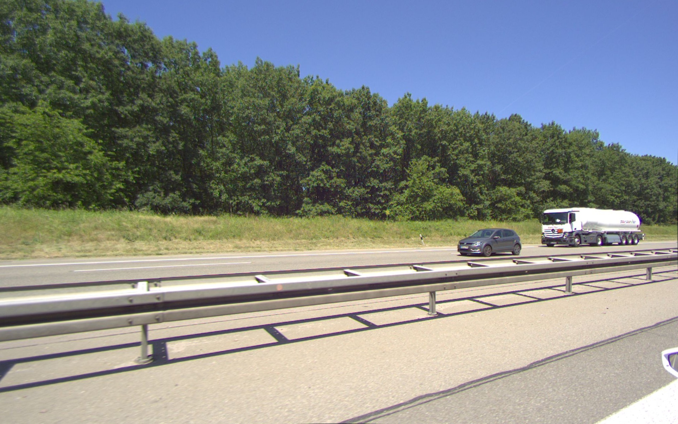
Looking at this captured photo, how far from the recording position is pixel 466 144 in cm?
5221

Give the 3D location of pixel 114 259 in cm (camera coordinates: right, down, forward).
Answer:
(-1007, 190, 1545)

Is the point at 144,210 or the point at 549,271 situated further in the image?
the point at 144,210

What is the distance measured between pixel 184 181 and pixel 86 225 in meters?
14.6

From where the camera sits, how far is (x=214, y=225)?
2444cm

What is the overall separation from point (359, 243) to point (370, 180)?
1957 centimetres

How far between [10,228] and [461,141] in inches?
2016

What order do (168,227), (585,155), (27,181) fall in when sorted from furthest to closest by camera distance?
1. (585,155)
2. (27,181)
3. (168,227)

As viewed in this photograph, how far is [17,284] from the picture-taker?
27.0 ft

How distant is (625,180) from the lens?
256 feet

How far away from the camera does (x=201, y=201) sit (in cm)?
4077

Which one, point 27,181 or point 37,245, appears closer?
point 37,245

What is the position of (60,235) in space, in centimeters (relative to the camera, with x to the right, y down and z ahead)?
(-1582, 111, 1960)

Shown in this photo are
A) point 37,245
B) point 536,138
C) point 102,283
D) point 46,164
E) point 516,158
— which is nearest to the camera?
point 102,283

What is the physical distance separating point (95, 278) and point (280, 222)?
1843 cm

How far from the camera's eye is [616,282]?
28.0 ft

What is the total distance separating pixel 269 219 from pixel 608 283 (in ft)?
74.6

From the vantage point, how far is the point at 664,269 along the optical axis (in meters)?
11.3

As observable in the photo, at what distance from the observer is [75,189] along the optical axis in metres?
29.4

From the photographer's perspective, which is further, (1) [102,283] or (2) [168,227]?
(2) [168,227]

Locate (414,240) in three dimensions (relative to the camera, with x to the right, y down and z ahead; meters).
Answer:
(6.42, 2.22, 30.66)

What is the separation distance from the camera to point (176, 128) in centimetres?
3297

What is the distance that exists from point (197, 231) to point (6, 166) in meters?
19.4
